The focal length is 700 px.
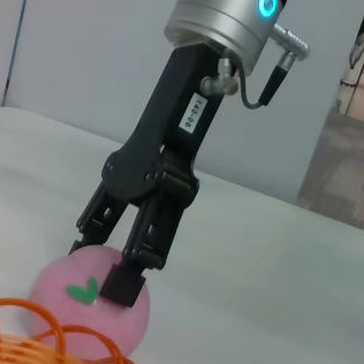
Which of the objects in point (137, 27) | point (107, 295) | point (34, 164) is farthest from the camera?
point (137, 27)

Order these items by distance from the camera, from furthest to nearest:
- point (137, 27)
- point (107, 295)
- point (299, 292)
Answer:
1. point (137, 27)
2. point (299, 292)
3. point (107, 295)

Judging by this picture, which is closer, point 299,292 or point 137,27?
point 299,292

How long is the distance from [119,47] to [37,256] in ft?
1.238

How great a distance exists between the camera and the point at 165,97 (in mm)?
341

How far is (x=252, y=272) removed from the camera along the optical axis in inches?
20.61

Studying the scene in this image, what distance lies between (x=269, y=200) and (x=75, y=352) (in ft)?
1.438

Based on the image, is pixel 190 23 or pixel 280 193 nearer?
pixel 190 23

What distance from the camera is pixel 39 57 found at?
795 mm

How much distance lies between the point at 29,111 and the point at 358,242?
1.304ft

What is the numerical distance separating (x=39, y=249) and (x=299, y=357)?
0.181 m

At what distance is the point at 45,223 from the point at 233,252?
14.9 centimetres

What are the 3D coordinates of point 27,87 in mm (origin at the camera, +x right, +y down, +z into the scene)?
(-175, -107, 807)

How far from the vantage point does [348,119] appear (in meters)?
3.991

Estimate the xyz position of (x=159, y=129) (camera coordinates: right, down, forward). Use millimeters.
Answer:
(-11, -25, 337)

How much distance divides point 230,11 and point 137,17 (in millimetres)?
444

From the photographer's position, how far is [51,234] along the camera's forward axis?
1.605 ft

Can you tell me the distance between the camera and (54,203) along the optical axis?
0.553 meters

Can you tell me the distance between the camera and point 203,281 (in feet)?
1.576

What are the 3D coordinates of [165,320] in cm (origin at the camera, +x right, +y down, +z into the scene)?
(-1.0, 8.2, 40.9)

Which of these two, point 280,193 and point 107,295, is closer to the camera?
point 107,295

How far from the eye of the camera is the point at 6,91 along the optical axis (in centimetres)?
80.8

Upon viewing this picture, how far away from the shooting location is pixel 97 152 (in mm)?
734
